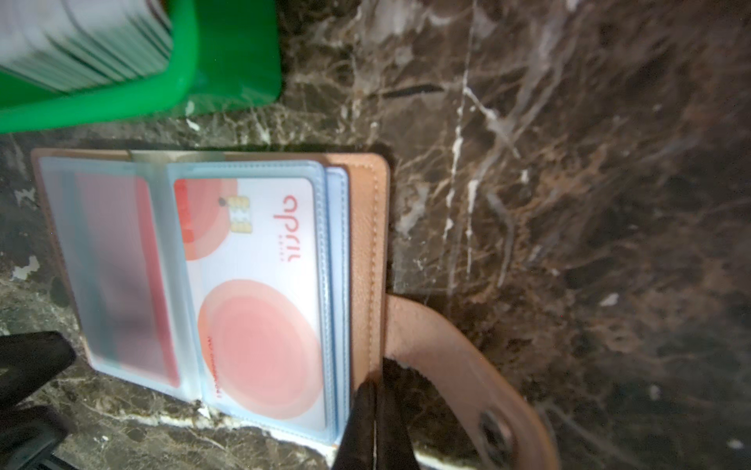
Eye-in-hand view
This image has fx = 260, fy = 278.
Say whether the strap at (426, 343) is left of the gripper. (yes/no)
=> No.
